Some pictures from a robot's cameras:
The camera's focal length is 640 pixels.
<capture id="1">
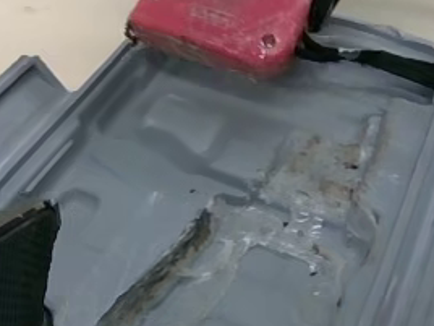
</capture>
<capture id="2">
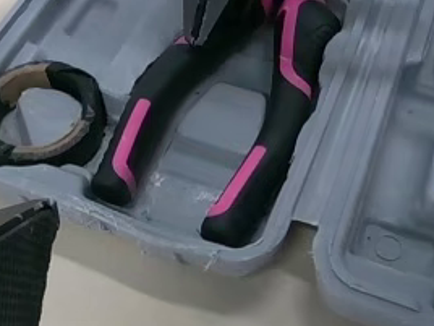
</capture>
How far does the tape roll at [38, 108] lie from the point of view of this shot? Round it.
0.21 m

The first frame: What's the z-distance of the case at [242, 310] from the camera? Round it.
0.17 m

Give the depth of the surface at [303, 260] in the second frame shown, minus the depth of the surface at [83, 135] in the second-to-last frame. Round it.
-0.04 m

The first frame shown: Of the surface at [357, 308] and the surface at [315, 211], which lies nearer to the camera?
the surface at [357, 308]

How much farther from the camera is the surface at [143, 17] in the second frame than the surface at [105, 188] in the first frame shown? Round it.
0.03 m

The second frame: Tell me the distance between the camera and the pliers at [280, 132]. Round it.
0.19 m

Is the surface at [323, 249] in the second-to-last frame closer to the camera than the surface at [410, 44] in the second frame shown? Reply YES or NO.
YES

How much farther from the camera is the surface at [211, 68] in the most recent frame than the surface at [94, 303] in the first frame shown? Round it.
0.05 m

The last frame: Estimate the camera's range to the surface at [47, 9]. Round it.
0.24 m

